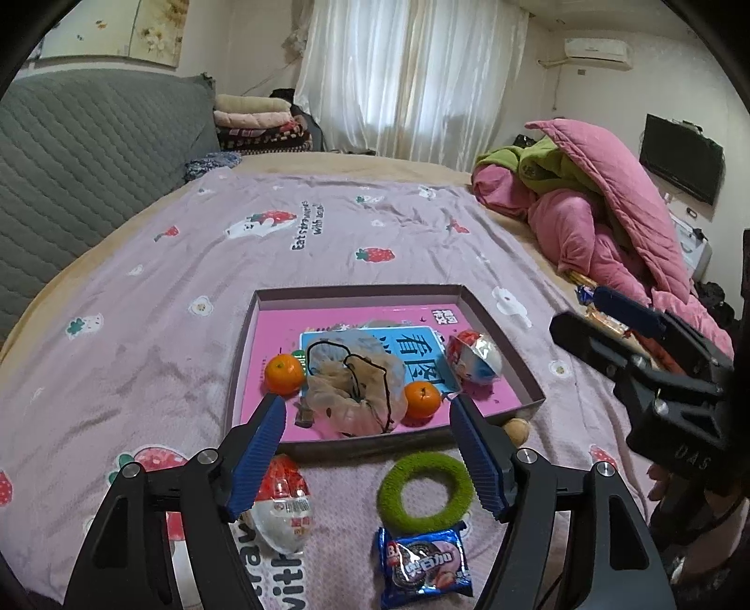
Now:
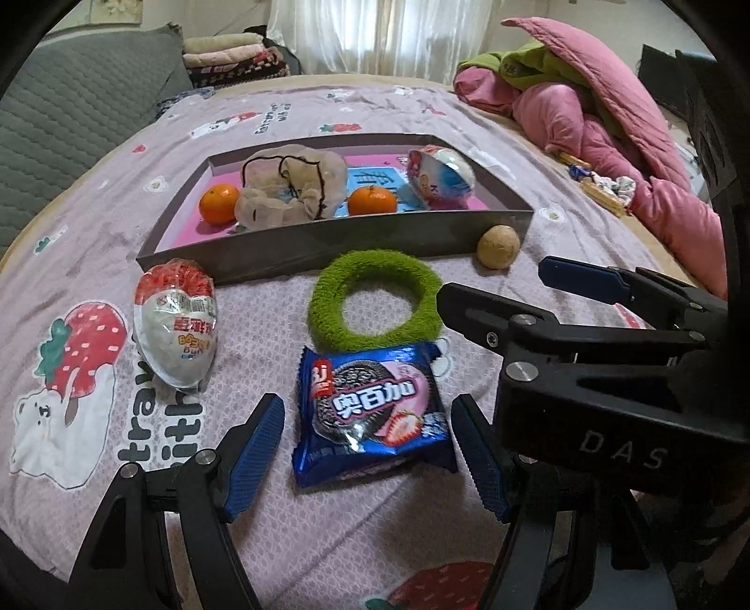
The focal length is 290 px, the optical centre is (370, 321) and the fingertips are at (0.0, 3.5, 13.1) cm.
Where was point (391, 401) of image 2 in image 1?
[438, 565]
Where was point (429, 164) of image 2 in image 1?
[467, 356]
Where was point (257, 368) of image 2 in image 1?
[340, 535]
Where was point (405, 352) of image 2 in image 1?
[446, 533]
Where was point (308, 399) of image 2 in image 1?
[387, 564]
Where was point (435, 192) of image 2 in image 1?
[469, 378]
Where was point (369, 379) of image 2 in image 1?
[425, 552]
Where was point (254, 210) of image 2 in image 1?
[328, 408]
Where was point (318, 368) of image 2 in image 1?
[393, 546]
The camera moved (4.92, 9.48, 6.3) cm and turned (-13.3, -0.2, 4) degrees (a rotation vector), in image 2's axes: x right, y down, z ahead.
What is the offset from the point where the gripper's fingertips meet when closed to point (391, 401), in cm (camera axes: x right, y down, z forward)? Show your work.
Same point in image 1: (438, 565)
Lens distortion: too large to triangulate
Depth by eye ~ 11.4 cm
Right of the camera = (x - centre x) * depth / focal length = (391 - 370) * 11.4 / 290 = 0.8 cm
Down from the camera = (y - centre y) * depth / focal length = (401 - 321) * 11.4 / 290 = 3.1 cm
From the fingertips = (right, down, depth) - fingertips = (0.8, 3.1, 11.4) - (0.0, 3.5, 13.1) = (0.8, -0.4, -1.7) cm
Between the fingers? yes
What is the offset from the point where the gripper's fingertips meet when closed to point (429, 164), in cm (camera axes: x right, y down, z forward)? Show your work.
Same point in image 1: (467, 356)
Lens distortion: too large to triangulate
Depth by eye ~ 21.3 cm
Right of the camera ~ 4.9 cm
Down from the camera ~ -13.1 cm
From the fingertips = (right, down, depth) - fingertips = (4.9, -13.1, 21.3) - (0.0, 3.5, 13.1) = (4.9, -16.6, 8.2) cm
Between the fingers? no
